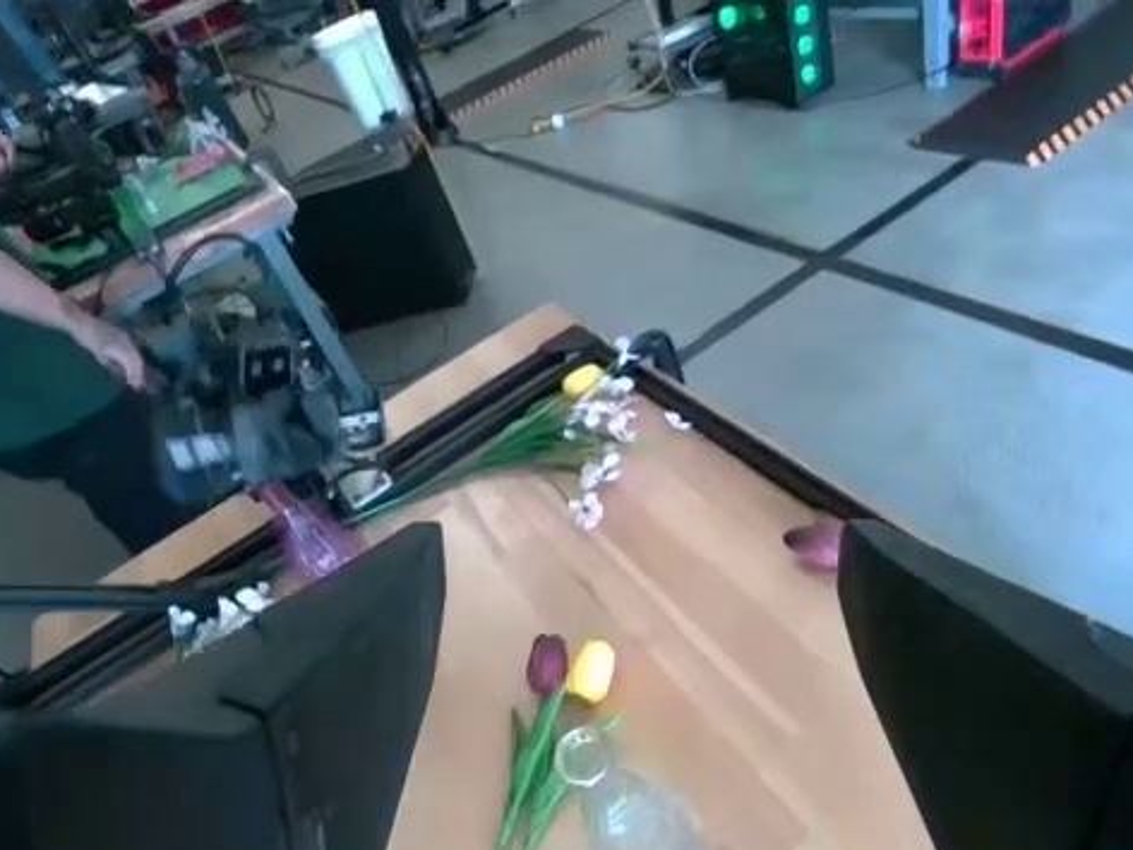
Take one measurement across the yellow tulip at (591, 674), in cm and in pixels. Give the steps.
Physical size ≈ 4.3 cm
Opposite edges: (580, 696), (606, 645)
Size in the image = √((606 - 580)² + (696 - 645)²) = 57 px
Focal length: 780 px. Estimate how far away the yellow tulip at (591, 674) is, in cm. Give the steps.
Distance = focal length · physical size / size in the image = 780 · 4.3 / 57 = 58.8 cm
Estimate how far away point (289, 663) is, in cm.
6.5
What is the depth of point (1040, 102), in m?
2.70
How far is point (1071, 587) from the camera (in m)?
1.43
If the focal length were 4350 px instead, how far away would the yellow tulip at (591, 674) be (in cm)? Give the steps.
Distance = focal length · physical size / size in the image = 4350 · 4.3 / 57 = 328.2 cm
